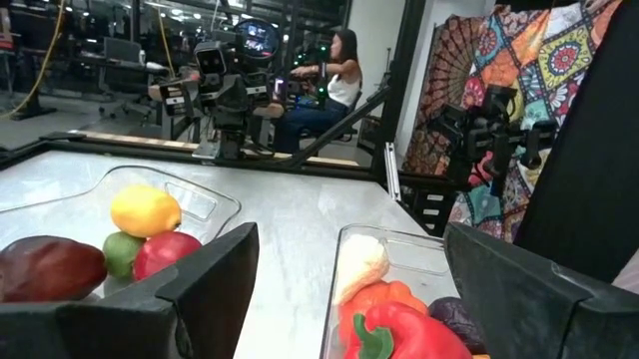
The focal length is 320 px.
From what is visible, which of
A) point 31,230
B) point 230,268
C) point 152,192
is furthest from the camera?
point 31,230

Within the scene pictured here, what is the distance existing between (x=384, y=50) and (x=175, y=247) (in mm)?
5358

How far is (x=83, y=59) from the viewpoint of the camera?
374.5 cm

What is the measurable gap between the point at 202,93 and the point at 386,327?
0.490m

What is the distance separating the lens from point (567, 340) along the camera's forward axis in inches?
2.34

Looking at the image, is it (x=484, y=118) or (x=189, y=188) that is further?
(x=484, y=118)

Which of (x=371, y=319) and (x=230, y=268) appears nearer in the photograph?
(x=230, y=268)

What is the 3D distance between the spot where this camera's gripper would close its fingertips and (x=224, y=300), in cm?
4.7

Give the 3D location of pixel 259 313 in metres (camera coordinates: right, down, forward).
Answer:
(-0.066, 0.136, 0.335)

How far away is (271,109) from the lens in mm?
591

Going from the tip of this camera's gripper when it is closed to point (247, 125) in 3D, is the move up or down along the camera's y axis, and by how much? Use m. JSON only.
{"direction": "up", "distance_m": 0.146}

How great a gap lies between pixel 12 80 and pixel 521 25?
528.9 cm

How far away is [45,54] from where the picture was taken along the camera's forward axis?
3654 mm

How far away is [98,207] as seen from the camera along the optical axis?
48.2cm

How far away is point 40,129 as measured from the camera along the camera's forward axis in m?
3.223

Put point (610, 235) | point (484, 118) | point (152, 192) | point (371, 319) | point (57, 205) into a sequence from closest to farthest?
1. point (371, 319)
2. point (152, 192)
3. point (57, 205)
4. point (484, 118)
5. point (610, 235)

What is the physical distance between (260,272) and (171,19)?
4553mm

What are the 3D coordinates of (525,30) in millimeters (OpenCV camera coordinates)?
(1595, -1199, 2513)

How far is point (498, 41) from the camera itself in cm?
276.0

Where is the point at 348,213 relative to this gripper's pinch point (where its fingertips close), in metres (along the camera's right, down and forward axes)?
(0.040, 0.041, 0.514)

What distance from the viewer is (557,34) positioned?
2238mm

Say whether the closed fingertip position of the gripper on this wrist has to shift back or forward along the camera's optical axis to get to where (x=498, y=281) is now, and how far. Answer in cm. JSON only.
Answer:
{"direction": "back", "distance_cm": 3.1}

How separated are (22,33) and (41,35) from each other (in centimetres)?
17.0

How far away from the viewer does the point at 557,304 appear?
61 millimetres

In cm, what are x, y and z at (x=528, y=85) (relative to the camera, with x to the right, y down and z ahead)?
(155.8, -73.9, 242.2)

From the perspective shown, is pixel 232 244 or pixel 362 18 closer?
pixel 232 244

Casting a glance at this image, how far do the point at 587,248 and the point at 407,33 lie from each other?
1.816 metres
